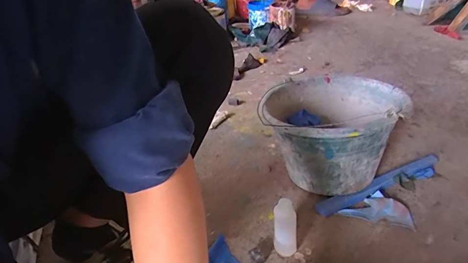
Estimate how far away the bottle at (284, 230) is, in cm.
50.0
